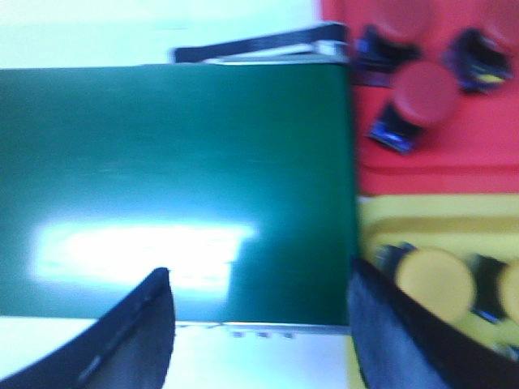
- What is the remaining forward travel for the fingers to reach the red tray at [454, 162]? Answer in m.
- 0.189 meters
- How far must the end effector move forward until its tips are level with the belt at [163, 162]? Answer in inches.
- 4.9 inches
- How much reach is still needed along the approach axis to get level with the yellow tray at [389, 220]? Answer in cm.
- 14.7 centimeters
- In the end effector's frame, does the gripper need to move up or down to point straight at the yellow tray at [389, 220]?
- down
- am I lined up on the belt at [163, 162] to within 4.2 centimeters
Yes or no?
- no
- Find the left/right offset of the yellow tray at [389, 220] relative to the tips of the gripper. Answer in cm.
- 8.5 centimeters to the right
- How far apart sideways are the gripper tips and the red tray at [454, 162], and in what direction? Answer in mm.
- 142 millimeters to the right
